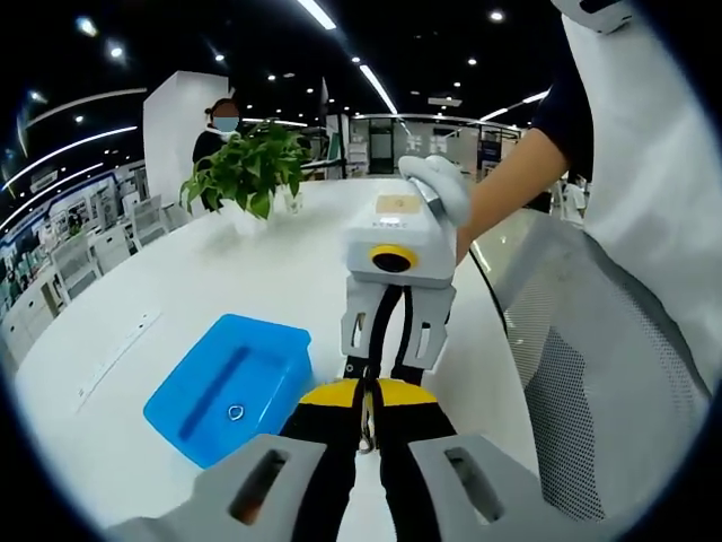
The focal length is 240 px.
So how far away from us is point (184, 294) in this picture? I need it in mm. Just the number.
379
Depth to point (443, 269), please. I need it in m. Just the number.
0.145
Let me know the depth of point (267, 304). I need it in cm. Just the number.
35.7
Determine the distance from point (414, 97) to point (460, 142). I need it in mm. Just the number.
1553
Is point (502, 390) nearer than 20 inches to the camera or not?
Yes
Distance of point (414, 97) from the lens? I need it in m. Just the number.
4.434
